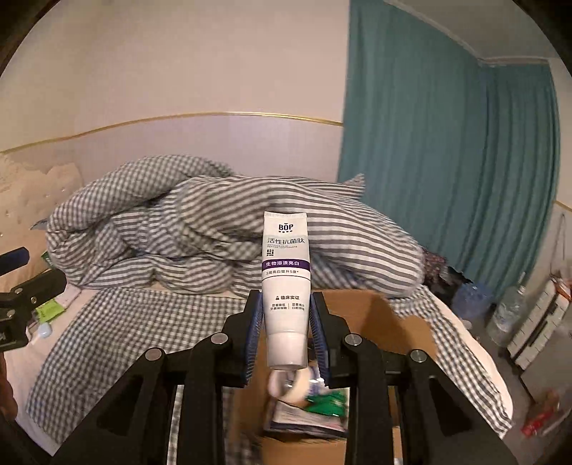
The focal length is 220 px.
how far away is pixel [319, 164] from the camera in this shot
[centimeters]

It's roughly 135.8 cm from the lens.

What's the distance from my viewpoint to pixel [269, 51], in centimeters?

Around 99.4 cm.

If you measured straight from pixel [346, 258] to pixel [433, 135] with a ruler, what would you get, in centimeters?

About 169.2 cm apart.

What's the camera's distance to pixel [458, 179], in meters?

About 1.539 m.

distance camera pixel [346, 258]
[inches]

17.0 in or so.

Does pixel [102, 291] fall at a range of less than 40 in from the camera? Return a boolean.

true

